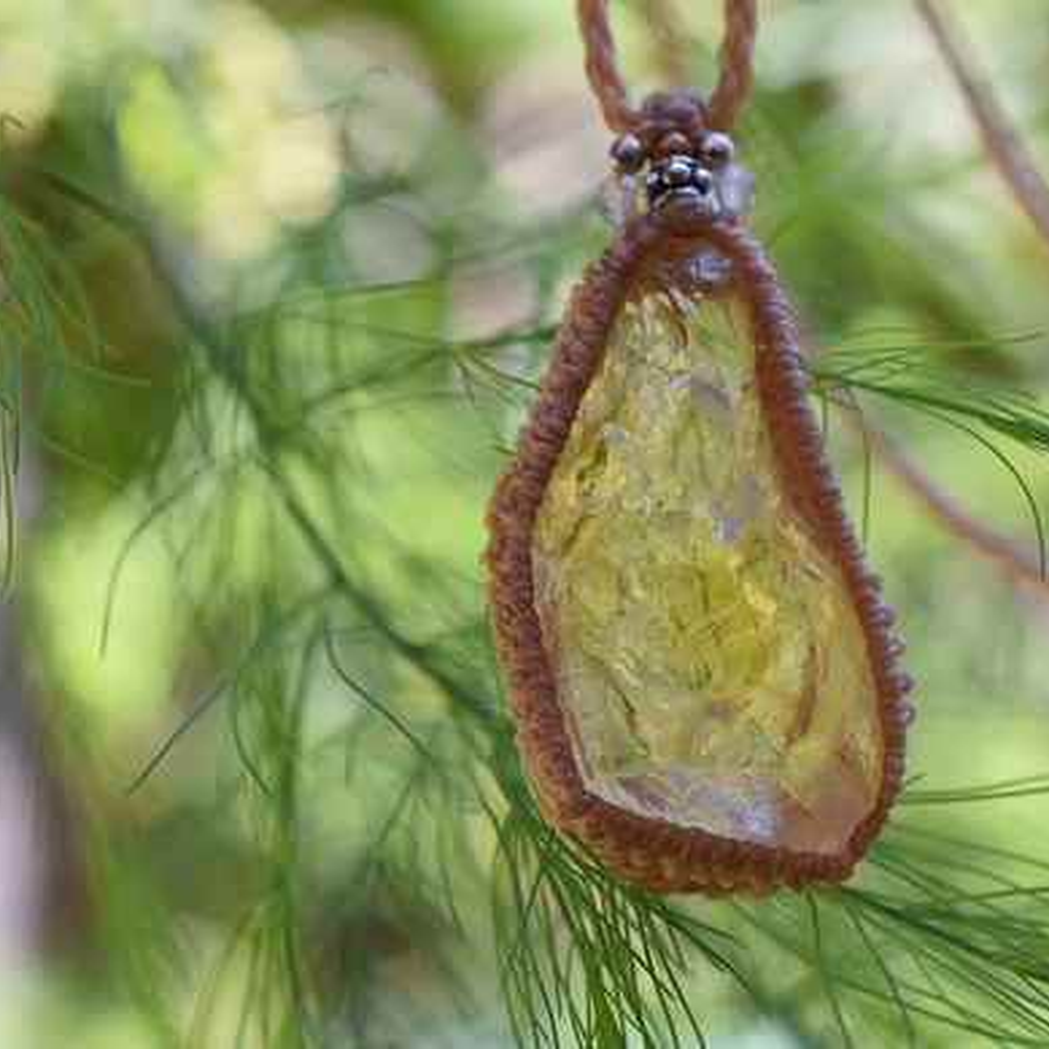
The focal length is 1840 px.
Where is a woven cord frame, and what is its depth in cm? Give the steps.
Pixel: (807, 494)
Edges: (656, 214), (705, 893)
Size in the image = sqrt((705 - 656)^2 + (893 - 214)^2) = 681 px
True size: about 4.5 cm
Depth = focal length * true size / size in the image = 1840 * 4.5 / 681 = 12.2 cm
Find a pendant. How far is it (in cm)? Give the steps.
Pixel: (688, 562)
Edges: (645, 109), (726, 891)
Size in the image = sqrt((726 - 645)^2 + (891 - 109)^2) = 786 px
True size: about 5.3 cm
Depth = focal length * true size / size in the image = 1840 * 5.3 / 786 = 12.4 cm
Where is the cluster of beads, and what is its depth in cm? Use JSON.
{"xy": [672, 176], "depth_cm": 12.5}
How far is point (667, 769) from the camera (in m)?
0.12
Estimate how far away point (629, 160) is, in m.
0.13
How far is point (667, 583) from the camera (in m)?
0.12
